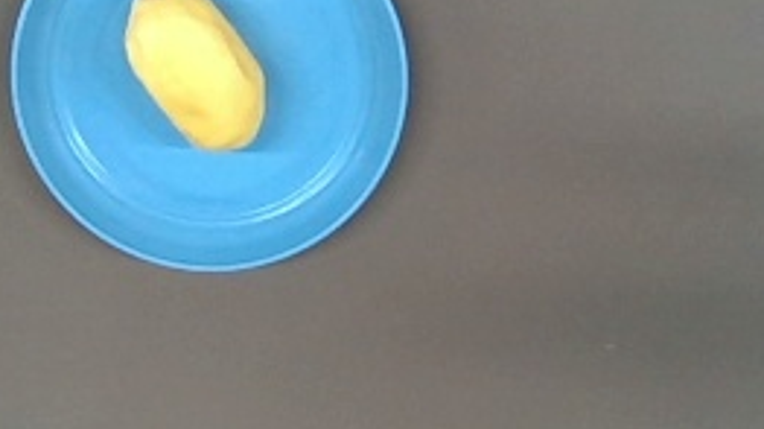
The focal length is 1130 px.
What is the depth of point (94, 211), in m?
0.586
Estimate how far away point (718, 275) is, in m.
0.600
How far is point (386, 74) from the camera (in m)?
0.568
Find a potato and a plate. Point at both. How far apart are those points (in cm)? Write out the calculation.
Potato: pixel (196, 68), depth ≈ 52.9 cm
Plate: pixel (325, 13), depth ≈ 56.7 cm
Difference in the image plane ≈ 6.8 cm
Depth difference = 56.7 - 52.9 = 3.8 cm
Total distance = √(difference in the image plane² + depth difference²) = √(6.8² + 3.8²) = 7.8 cm
